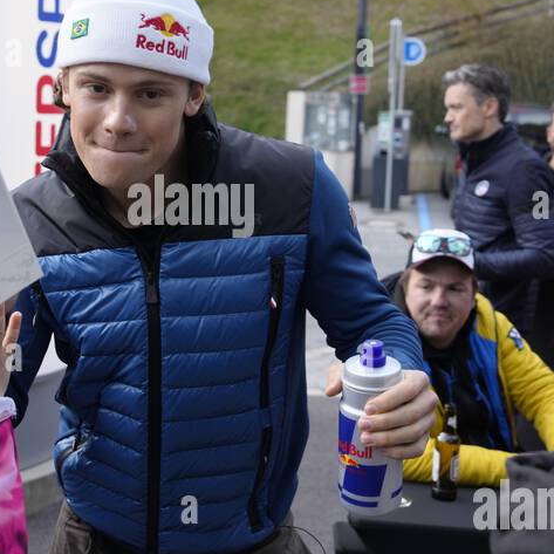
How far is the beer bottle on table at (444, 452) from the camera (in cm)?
292.6
